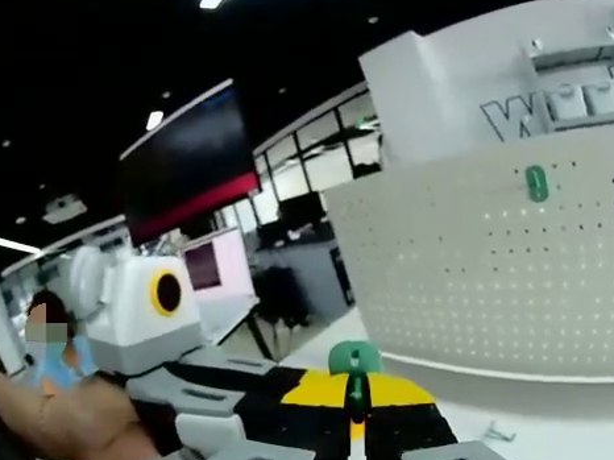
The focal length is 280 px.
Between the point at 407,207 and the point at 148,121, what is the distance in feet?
10.698

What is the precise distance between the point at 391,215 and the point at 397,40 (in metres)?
2.808

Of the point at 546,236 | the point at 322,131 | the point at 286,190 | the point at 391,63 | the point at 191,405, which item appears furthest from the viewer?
the point at 286,190

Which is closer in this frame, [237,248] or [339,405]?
[339,405]

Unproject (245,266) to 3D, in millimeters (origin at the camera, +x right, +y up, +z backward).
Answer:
(-195, -113, -862)

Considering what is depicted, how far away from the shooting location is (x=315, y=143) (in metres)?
4.518

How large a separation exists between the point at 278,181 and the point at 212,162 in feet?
16.035

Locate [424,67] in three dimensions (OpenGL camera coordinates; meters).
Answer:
(1.063, 1.606, -2.206)

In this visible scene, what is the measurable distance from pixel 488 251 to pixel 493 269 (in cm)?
2.8

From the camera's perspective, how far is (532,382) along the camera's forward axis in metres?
0.280

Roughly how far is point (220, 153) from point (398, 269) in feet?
1.850

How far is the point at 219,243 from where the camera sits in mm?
917

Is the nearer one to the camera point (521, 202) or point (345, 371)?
point (345, 371)

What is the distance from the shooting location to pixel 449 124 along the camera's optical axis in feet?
7.484

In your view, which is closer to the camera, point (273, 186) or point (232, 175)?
point (232, 175)

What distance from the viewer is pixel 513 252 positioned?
289 millimetres

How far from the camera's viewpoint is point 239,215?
603.9 centimetres

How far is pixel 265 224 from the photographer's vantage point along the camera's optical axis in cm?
316.8

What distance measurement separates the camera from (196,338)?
0.167m

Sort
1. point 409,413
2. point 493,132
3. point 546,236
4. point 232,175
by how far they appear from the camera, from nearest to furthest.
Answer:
point 409,413 → point 546,236 → point 232,175 → point 493,132

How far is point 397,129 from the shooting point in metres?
2.637

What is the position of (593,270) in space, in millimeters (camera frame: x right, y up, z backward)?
(343, -46, -201)

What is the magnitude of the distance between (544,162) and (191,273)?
107.2 centimetres
